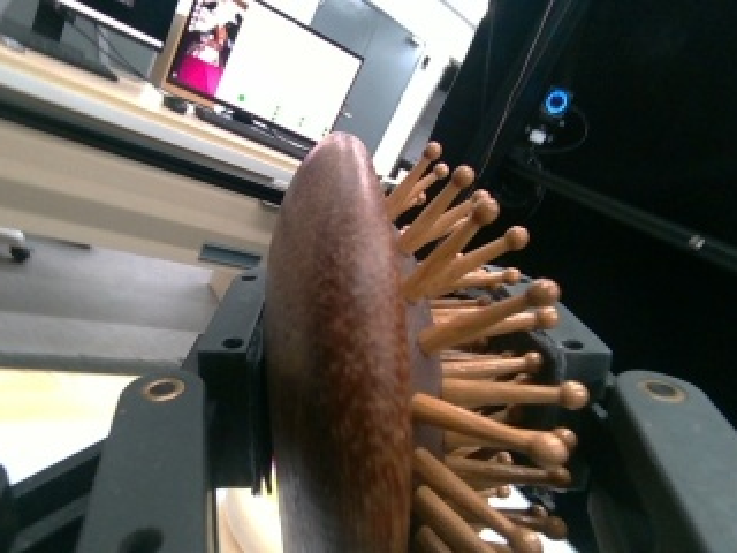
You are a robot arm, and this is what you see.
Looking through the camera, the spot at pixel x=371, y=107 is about 4.99 m away.
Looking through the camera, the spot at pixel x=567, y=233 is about 1.46 m away.
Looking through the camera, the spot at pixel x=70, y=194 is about 1.27 m away.
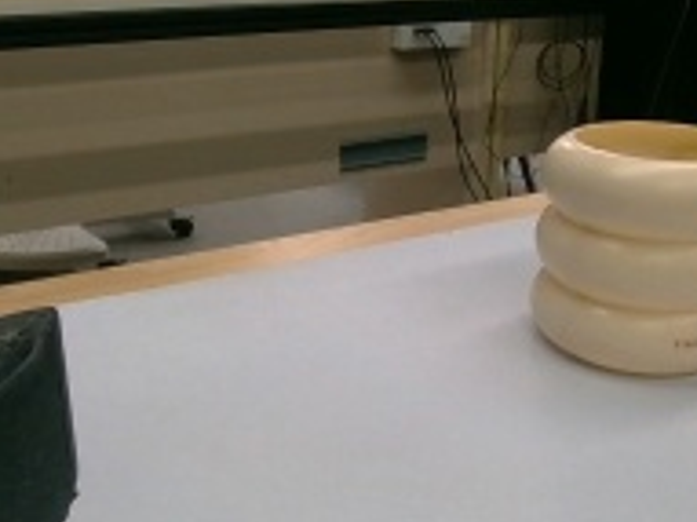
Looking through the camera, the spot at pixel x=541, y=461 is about 0.30 m away.
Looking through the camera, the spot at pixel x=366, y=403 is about 0.34 m away.
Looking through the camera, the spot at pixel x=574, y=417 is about 0.33 m away.
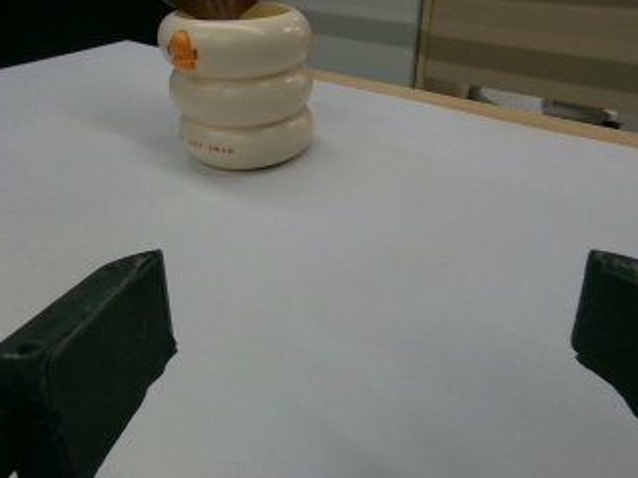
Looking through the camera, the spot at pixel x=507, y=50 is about 1.31 m away.
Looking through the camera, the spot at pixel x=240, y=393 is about 0.17 m away.
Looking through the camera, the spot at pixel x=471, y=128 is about 0.38 m away.
